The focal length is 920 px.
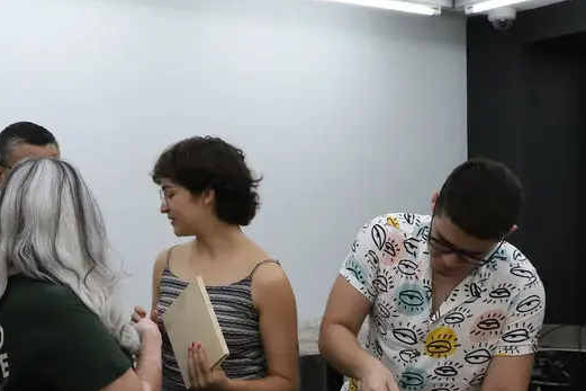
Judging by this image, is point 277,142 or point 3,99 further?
point 277,142

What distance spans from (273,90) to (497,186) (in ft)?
11.6

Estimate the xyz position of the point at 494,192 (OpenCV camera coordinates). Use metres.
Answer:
(0.45, 0.00, 2.19)

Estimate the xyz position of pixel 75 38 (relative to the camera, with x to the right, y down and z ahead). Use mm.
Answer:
(-1138, -814, 4849)

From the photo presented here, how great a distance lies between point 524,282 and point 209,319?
0.78m

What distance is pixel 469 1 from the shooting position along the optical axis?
20.0 ft

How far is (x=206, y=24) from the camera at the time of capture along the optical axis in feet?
17.5

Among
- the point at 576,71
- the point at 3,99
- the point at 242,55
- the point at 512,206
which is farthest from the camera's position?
the point at 576,71

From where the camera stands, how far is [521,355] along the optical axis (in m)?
2.31

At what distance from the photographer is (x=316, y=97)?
230 inches

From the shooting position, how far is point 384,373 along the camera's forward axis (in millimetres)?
2191

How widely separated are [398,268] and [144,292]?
9.44 ft

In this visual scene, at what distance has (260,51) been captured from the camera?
5569 millimetres

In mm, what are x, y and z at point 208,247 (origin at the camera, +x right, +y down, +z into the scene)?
(-241, 147, 2615)

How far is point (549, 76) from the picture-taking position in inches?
254

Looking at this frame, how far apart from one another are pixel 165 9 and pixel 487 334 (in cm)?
338

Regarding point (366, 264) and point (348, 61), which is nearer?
point (366, 264)

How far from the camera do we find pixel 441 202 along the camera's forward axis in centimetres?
228

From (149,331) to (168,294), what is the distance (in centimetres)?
47

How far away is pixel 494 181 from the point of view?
7.24 ft

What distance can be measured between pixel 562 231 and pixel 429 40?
1.55 metres

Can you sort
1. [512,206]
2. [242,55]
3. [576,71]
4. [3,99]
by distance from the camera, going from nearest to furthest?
[512,206], [3,99], [242,55], [576,71]

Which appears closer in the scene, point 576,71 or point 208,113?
point 208,113
